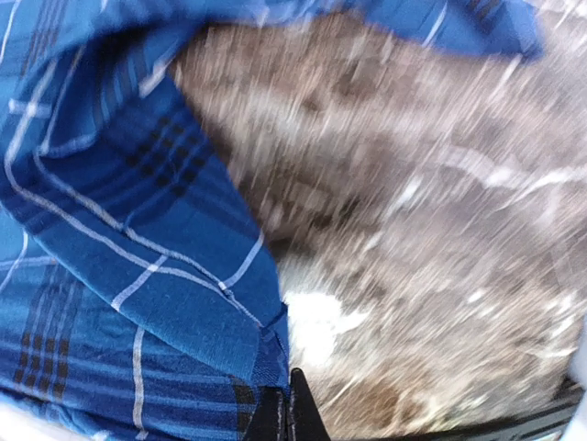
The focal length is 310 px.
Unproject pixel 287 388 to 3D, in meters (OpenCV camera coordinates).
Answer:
(0.001, 0.046, 0.078)

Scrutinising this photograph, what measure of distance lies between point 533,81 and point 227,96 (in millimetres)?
226

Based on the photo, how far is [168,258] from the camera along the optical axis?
0.490ft

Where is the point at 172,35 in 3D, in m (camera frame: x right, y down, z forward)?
(-0.070, -0.115, 0.163)

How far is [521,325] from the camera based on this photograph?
0.198 metres

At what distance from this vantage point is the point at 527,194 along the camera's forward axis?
18.3cm

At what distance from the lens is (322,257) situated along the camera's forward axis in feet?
0.616

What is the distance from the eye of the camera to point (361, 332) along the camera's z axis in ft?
0.641

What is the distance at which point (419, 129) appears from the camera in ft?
0.580

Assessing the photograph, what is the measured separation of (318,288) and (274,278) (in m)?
0.036

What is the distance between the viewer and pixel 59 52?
5.71 inches

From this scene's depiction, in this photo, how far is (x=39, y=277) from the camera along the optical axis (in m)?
0.180

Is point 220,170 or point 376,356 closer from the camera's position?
point 220,170

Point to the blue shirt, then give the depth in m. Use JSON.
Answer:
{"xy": [138, 277], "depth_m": 0.138}

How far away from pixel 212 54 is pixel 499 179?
0.675 feet

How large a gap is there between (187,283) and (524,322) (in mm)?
256

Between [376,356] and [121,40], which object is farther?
[376,356]
